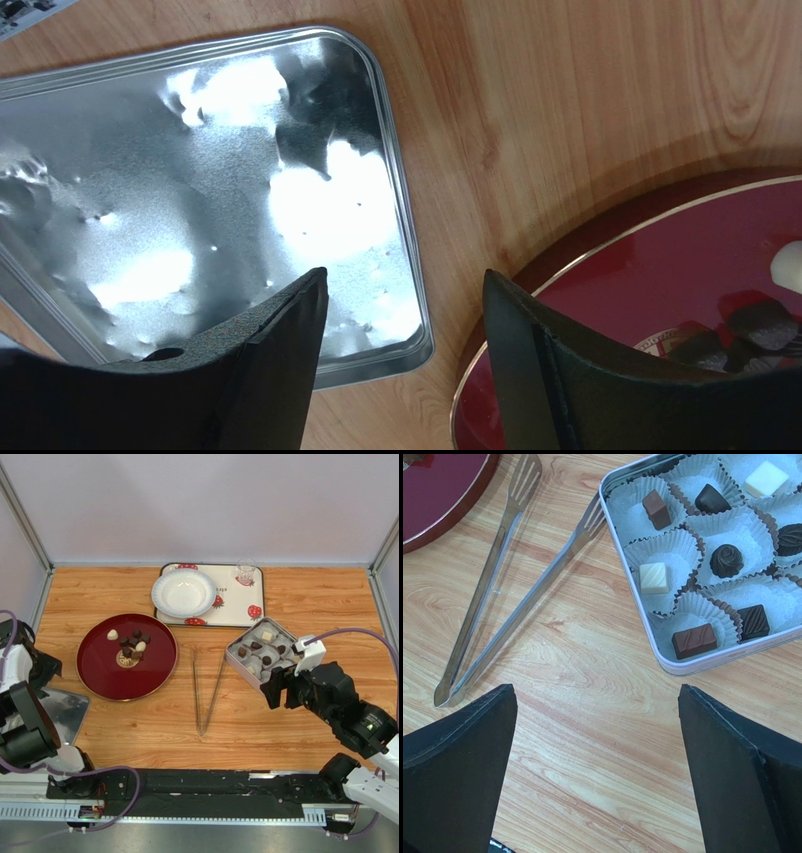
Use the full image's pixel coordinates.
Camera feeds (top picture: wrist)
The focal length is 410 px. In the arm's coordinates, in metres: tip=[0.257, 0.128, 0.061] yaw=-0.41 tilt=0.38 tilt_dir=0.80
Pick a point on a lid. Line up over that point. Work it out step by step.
Lid: pixel (188, 187)
Where the gripper would land: (392, 217)
Offset right in the image ≈ -0.087 m
Offset up in the image ≈ 0.019 m
Image right, in the arm's axes = (cos(yaw), sin(yaw)) = (cos(-0.41), sin(-0.41)) = (0.917, -0.399)
Image up, in the arm's axes = (-sin(yaw), cos(yaw)) = (0.399, 0.917)
Move = offset right * image right + offset up * image up = -0.087 * (0.917, -0.399) + 0.019 * (0.399, 0.917) = (-0.072, 0.052) m
Target = tip + move = (0.257, 0.128) + (-0.072, 0.052) = (0.185, 0.180) m
Distance to move = sqrt((-0.072)^2 + 0.052^2) = 0.089 m
Lined up to begin with (within 0.02 m)? 0.089 >= 0.02, so no
